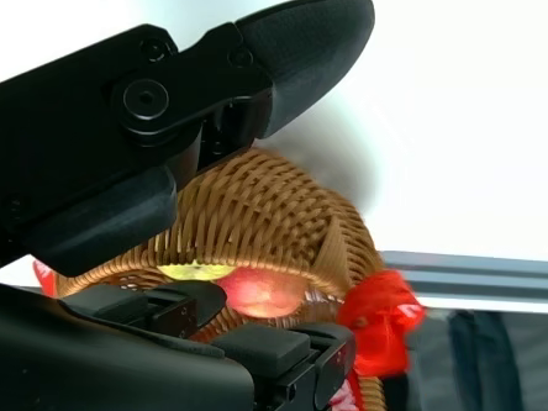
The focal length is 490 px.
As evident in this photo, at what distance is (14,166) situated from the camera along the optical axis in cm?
6.9

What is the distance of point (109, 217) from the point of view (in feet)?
0.244

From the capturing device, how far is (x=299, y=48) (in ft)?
0.293

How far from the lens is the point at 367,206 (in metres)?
0.361

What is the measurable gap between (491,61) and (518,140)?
0.076m

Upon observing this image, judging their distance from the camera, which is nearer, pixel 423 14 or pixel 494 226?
pixel 423 14

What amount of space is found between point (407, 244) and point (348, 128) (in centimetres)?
16.1

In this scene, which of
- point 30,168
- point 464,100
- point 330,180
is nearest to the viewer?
point 30,168

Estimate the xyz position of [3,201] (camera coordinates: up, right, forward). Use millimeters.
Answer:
(1, -38, 67)

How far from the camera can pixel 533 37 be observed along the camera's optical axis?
239mm

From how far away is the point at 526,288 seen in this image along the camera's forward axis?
0.492m

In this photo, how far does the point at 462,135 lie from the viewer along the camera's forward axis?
0.299 metres

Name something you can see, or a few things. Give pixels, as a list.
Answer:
- basket [269,220]

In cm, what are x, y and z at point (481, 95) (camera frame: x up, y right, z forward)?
(6.0, 11.3, 27.1)

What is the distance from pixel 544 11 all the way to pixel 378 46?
0.075m

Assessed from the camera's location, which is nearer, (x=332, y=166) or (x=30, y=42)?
(x=30, y=42)

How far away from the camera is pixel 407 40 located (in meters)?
0.237
